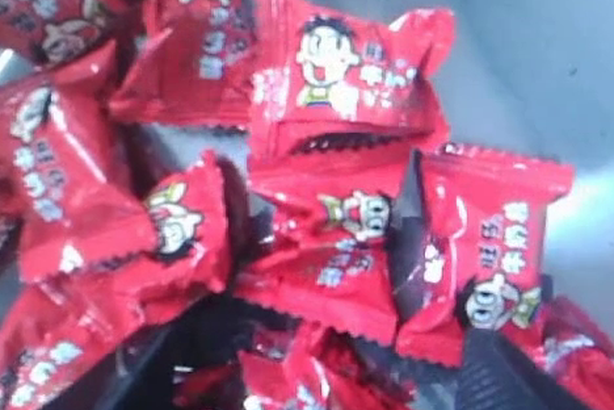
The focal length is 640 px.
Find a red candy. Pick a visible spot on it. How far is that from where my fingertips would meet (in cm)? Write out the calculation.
Where the fingertips would meet: at (321, 370), depth ≈ 12.0 cm
Red candy: at (487, 197), depth ≈ 12.4 cm
Ahead = object depth - fingertip depth = 12.4 - 12.0 = 0.4 cm
Right of the fingertips ≈ 3.2 cm
Down from the fingertips ≈ -3.2 cm
Distance = √(ahead² + right² + down²) = √(0.4² + 3.2² + (-3.2)²) = 4.5 cm
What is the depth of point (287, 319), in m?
0.131
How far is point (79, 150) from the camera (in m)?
0.116
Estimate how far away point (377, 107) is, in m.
0.107
